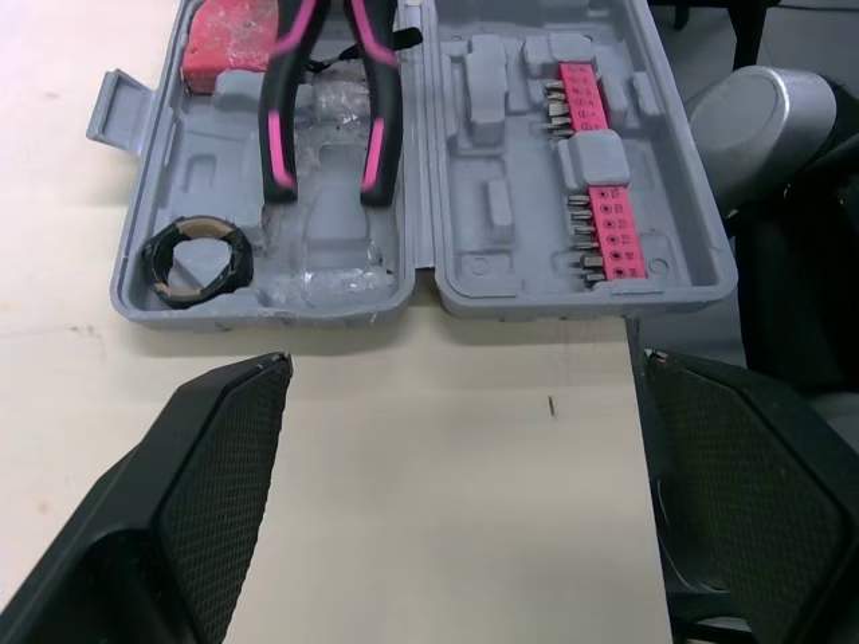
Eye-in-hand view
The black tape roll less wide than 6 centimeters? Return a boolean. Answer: true
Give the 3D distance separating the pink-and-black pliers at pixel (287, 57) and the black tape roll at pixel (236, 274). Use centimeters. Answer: about 9.6 centimeters
